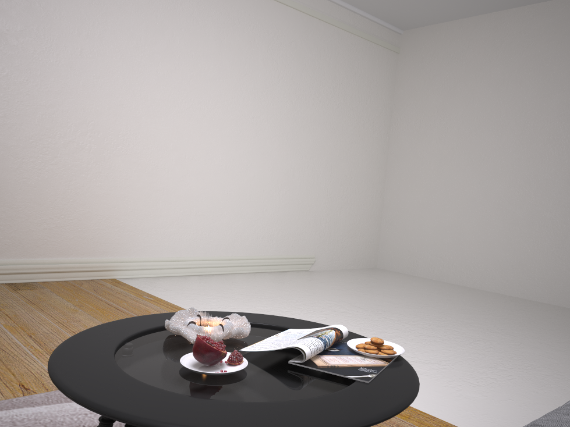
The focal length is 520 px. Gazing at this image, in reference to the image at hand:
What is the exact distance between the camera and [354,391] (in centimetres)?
118

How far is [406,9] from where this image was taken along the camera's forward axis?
240 inches

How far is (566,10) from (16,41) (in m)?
5.20

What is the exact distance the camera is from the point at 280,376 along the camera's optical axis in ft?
4.14

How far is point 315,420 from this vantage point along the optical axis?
1.01 metres

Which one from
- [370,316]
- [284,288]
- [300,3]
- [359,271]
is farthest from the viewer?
[359,271]

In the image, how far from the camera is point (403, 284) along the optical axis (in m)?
5.74

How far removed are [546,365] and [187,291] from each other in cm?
275

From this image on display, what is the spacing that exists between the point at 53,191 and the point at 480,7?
16.1 ft

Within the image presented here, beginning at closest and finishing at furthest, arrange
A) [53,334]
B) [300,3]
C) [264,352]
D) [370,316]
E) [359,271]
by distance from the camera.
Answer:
[264,352] < [53,334] < [370,316] < [300,3] < [359,271]

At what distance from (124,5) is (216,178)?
5.72ft

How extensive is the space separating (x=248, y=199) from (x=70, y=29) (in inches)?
90.0

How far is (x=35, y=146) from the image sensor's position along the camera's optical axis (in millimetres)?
4076

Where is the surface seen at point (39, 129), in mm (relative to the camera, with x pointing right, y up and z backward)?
(-1911, 654, -4087)

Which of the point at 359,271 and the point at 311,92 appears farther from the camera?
the point at 359,271

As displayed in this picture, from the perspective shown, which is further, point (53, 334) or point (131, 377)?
point (53, 334)

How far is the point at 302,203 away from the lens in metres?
6.00

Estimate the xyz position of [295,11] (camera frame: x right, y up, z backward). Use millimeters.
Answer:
(115, 2213, -5677)

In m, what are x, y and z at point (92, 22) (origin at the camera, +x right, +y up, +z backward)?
(-1.57, 1.55, -4.27)

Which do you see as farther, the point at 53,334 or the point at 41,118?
the point at 41,118

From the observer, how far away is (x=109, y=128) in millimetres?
4443

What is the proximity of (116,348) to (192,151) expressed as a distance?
3786 mm

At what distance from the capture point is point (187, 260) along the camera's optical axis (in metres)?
5.04
